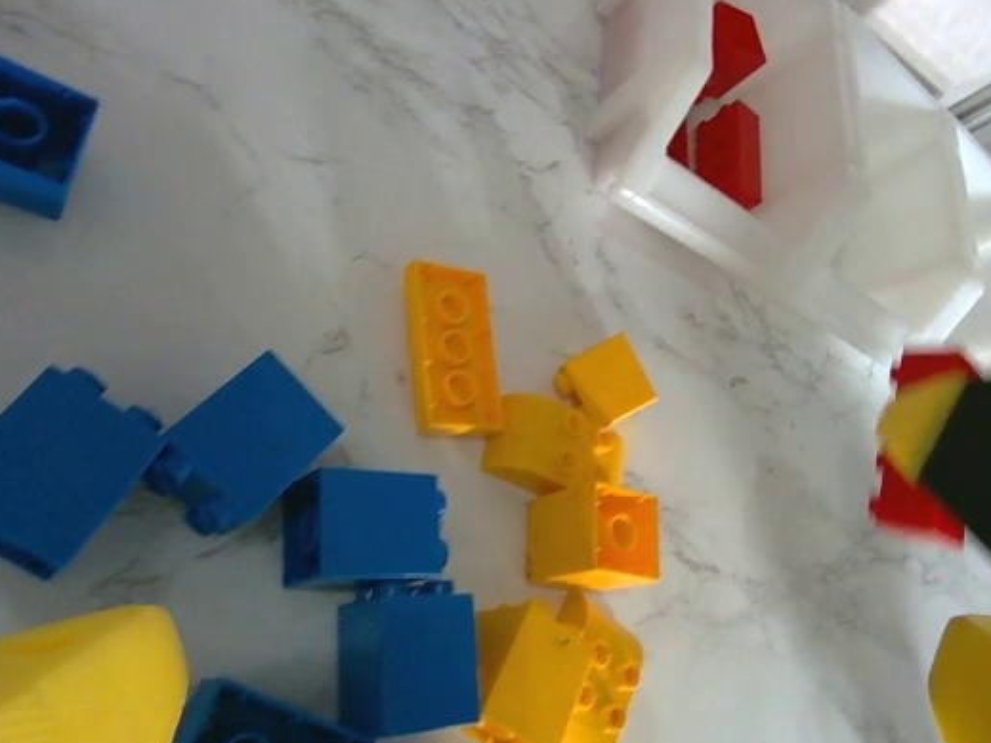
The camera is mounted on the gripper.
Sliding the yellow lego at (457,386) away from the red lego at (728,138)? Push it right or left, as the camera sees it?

left

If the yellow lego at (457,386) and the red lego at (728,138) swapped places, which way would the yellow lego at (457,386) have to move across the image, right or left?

right

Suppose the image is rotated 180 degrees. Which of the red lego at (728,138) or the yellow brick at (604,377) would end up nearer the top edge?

the yellow brick

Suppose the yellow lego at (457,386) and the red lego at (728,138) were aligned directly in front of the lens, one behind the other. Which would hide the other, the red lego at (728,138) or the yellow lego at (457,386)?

the yellow lego

